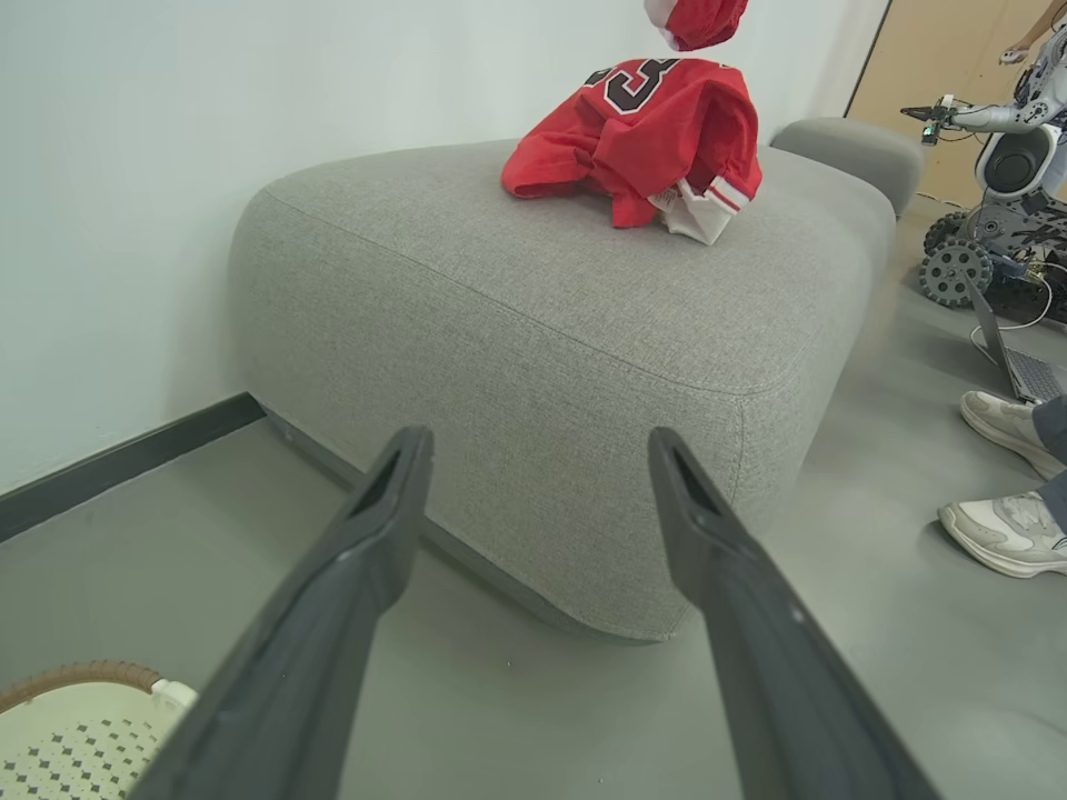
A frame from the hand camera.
- I'm curious how wide the clothing near column 645, row 140 is. Tell me briefly.
- I'd put it at 13 centimetres.
- Which is nearer in depth, the clothing near column 645, row 140 or the dark baseboard near column 190, row 431? Tell me briefly.
- Going with the clothing.
- Measure the clothing near column 645, row 140 for me, longest side. Tell me briefly.
- 20 centimetres.
- Q: distance between the dark baseboard near column 190, row 431 and the clothing near column 645, row 140? Tell me briefly.
- Looks like 60 centimetres.
